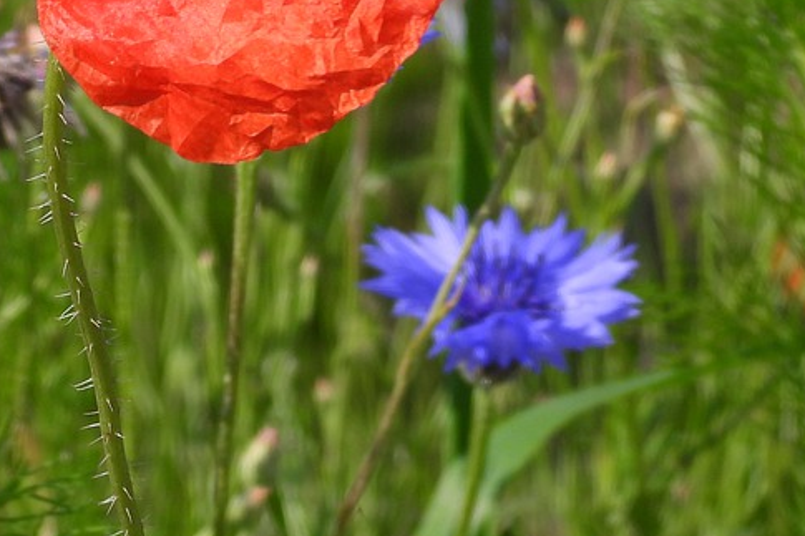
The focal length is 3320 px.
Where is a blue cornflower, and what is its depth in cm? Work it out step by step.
Pixel: (507, 289)
Edge pixels: (369, 279), (636, 304)
Size in the image = sqrt((636 - 369)**2 + (304 - 279)**2) = 268 px
Real size ~ 3.2 cm
Depth = focal length * real size / size in the image = 3320 * 3.2 / 268 = 39.6 cm
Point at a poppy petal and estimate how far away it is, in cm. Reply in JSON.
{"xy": [299, 7], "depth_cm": 28.1}
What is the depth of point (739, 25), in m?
0.415
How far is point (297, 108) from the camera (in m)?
0.278
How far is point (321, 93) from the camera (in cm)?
27.7
